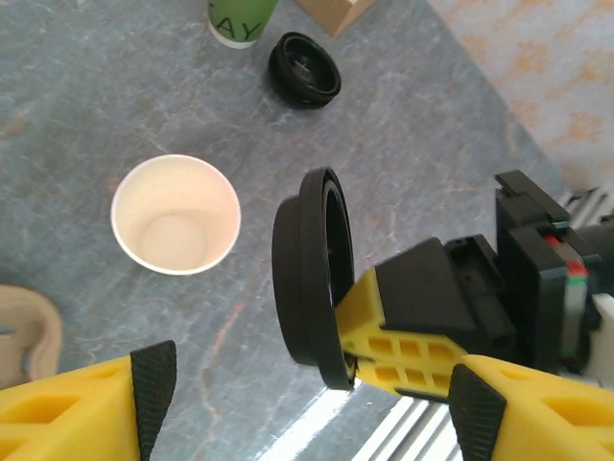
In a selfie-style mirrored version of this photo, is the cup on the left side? no
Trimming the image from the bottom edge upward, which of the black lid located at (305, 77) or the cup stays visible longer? the black lid
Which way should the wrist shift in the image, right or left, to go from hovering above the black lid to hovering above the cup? left
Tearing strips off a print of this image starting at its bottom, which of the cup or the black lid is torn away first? the cup
